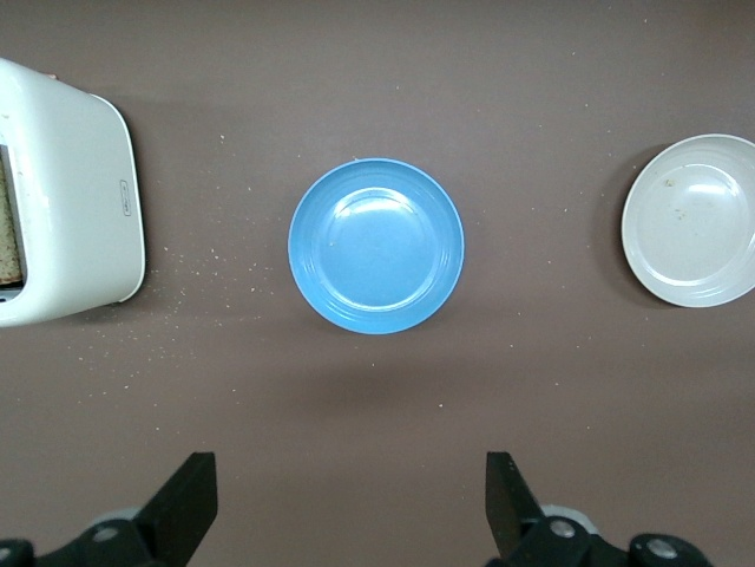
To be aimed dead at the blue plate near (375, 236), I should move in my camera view up.
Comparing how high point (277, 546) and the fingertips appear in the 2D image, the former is lower.
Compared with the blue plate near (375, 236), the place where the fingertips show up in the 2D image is lower.
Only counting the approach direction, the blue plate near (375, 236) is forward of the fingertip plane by 14.9 in.
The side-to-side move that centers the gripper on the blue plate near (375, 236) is 0.1 in to the right.
